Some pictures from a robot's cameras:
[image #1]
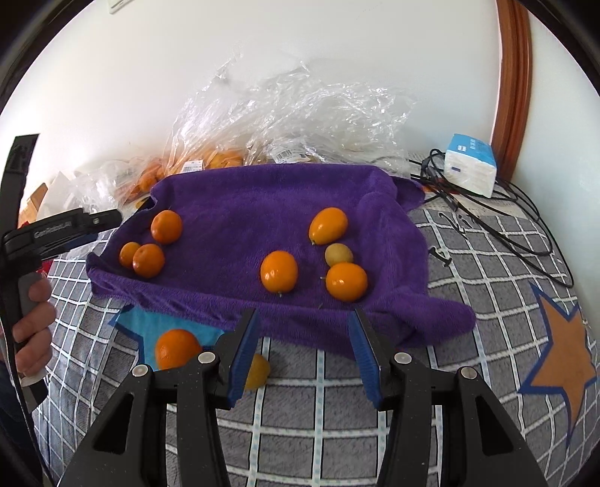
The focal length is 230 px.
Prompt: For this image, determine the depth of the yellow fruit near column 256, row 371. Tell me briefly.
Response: Somewhere near 140 mm.

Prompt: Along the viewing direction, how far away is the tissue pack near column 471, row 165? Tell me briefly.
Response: Roughly 261 mm from the viewpoint.

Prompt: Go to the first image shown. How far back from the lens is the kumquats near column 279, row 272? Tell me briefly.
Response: Close to 182 mm.

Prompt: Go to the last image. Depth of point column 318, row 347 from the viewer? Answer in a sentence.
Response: Point column 318, row 347 sits about 160 mm away.

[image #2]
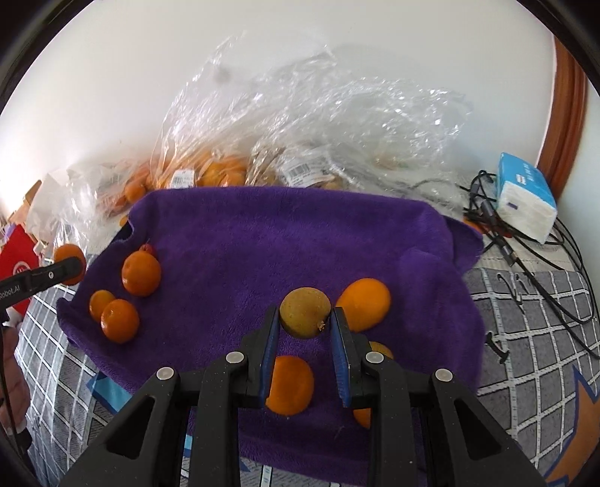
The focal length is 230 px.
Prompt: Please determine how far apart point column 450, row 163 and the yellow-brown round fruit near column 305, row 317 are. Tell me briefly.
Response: Somewhere around 271 mm.

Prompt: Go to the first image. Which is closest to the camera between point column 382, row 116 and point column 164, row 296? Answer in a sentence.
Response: Point column 164, row 296 sits closer.

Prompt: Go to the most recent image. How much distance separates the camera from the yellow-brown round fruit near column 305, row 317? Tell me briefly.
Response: Depth: 106 mm.

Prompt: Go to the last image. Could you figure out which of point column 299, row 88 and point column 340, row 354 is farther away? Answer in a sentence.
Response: Point column 299, row 88 sits farther back.

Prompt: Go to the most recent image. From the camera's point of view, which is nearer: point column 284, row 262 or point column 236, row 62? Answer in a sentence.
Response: Point column 284, row 262 is in front.

